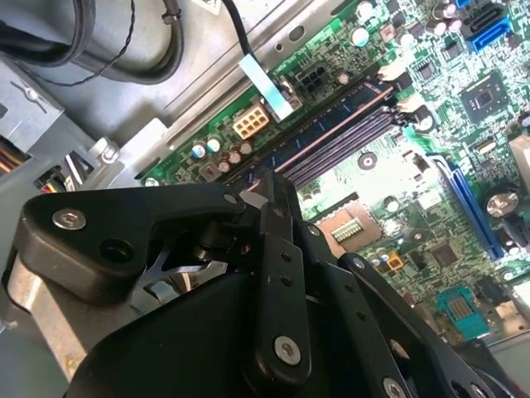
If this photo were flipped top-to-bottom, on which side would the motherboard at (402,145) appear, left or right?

right

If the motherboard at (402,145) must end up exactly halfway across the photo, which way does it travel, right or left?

left

